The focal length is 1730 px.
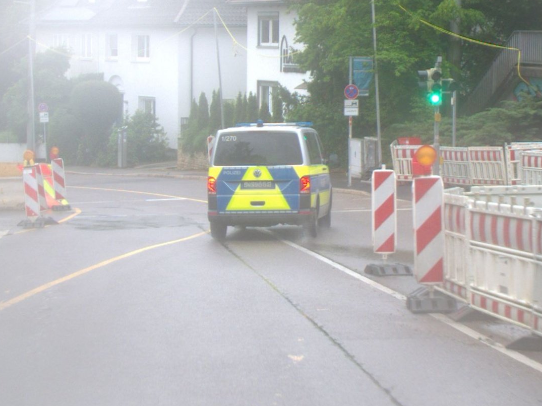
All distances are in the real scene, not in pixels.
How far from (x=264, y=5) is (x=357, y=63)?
65.2ft

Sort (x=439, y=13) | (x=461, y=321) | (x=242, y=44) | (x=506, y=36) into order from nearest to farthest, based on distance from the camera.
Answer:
(x=461, y=321) → (x=439, y=13) → (x=506, y=36) → (x=242, y=44)

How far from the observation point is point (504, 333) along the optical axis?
579 inches

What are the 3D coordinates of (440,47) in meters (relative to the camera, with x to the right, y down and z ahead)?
(4.95, -4.53, 50.83)

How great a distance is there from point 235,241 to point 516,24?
27.5m

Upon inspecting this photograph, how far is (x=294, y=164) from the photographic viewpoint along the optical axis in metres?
28.8

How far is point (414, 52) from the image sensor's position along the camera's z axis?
49.8 m

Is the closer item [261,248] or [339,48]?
[261,248]

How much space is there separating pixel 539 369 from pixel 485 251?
3.40m

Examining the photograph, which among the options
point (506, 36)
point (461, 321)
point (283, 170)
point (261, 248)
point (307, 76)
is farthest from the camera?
point (307, 76)

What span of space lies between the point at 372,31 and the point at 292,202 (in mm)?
23069

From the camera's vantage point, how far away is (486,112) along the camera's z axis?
4813 cm

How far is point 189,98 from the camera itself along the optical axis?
76.1 meters

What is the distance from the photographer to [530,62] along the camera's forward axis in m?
49.4

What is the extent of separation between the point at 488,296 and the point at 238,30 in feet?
202

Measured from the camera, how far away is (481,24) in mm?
53780

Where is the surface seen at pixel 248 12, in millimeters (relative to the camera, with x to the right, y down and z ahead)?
(-1000, -8402, 76839)

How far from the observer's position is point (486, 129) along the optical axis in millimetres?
48004

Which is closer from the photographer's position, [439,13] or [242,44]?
[439,13]

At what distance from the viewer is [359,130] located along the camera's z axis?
2285 inches

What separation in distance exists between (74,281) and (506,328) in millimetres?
6882

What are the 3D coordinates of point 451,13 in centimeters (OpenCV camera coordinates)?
(520, -545, 5019)
